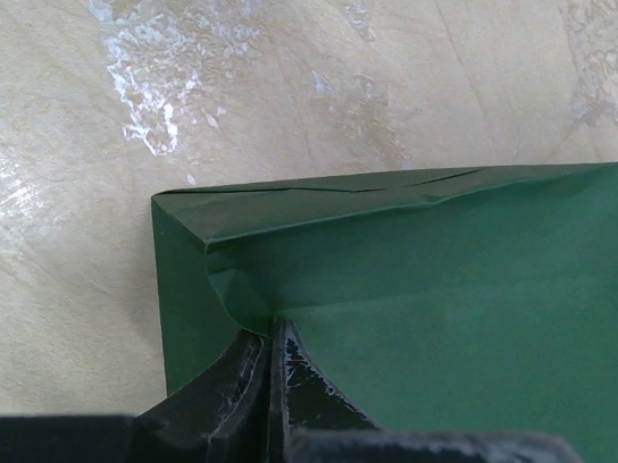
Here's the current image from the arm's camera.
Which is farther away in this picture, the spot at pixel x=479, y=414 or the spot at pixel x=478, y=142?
spot at pixel x=478, y=142

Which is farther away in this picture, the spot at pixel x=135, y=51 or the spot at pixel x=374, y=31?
spot at pixel x=374, y=31

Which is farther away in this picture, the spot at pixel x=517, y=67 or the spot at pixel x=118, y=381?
spot at pixel x=517, y=67

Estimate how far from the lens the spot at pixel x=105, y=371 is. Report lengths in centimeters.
17.3

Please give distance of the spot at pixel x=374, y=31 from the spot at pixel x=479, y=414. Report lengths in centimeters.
17.2

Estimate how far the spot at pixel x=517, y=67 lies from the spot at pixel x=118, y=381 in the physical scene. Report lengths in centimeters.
24.4

